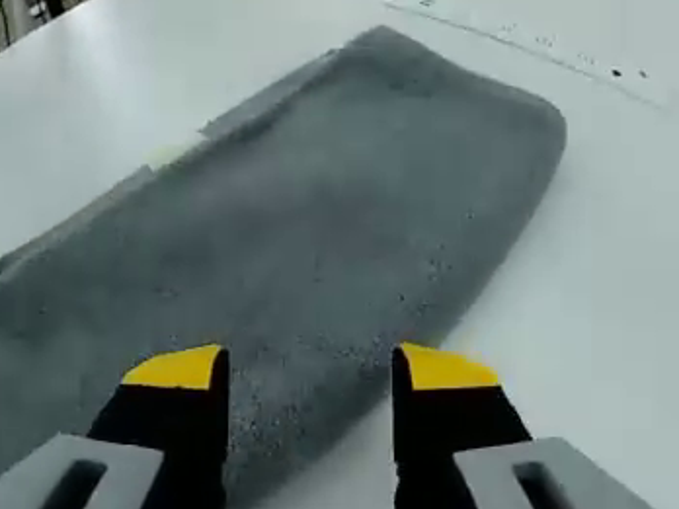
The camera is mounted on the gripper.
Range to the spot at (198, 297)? approximately 16.9 cm
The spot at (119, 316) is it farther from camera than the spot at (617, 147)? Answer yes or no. no
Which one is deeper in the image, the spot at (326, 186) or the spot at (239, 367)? the spot at (326, 186)
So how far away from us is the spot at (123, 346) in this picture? approximately 15.6 cm
